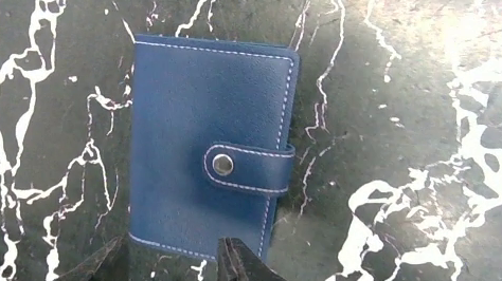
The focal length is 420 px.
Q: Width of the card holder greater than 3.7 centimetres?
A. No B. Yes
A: B. Yes
